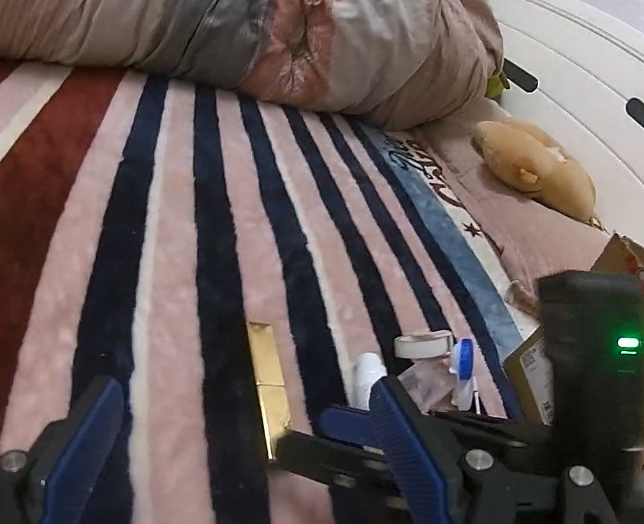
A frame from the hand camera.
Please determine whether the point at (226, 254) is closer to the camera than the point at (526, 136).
yep
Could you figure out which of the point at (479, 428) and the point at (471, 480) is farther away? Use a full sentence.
Of the point at (479, 428) and the point at (471, 480), the more distant from the viewpoint is the point at (479, 428).
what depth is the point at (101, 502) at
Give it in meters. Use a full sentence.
In camera coordinates, the point at (101, 502) has a depth of 0.13 m.
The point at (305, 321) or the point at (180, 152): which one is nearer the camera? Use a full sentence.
When the point at (305, 321) and the point at (180, 152) are compared by distance to the camera, the closer is the point at (305, 321).
